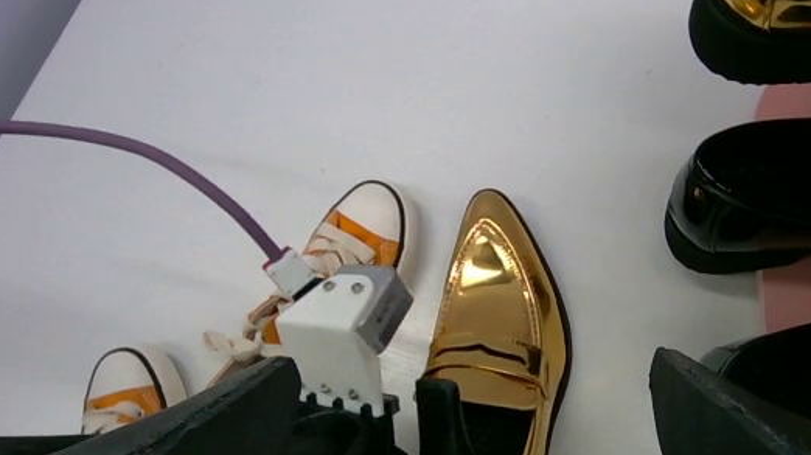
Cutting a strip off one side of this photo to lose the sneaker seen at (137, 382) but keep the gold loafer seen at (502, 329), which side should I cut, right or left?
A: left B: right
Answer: A
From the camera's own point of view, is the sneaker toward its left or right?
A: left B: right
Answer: A
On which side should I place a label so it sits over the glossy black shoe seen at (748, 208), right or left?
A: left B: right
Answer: B
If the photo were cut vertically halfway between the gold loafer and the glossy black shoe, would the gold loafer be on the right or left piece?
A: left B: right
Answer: A
